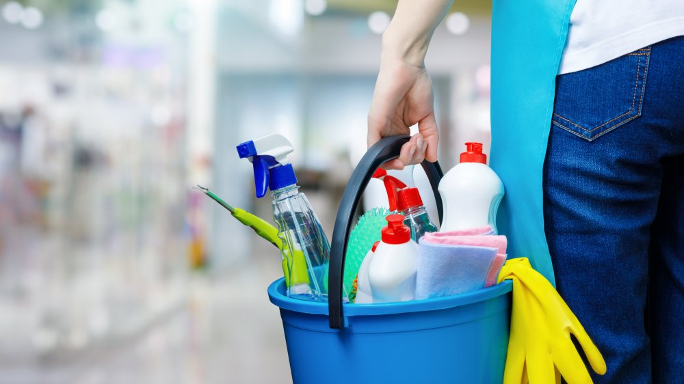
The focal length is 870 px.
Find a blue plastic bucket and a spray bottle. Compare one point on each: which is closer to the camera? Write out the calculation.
Blue plastic bucket: at (393, 325), depth ≈ 95.0 cm
Spray bottle: at (289, 209), depth ≈ 108.2 cm
Compare the depths: 95.0 < 108.2
Closer: blue plastic bucket
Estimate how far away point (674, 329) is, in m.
1.056
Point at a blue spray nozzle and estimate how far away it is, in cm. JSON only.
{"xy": [269, 162], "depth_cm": 105.4}
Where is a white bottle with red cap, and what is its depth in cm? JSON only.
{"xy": [470, 193], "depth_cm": 105.9}
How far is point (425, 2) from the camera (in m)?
1.036
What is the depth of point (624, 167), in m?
0.957
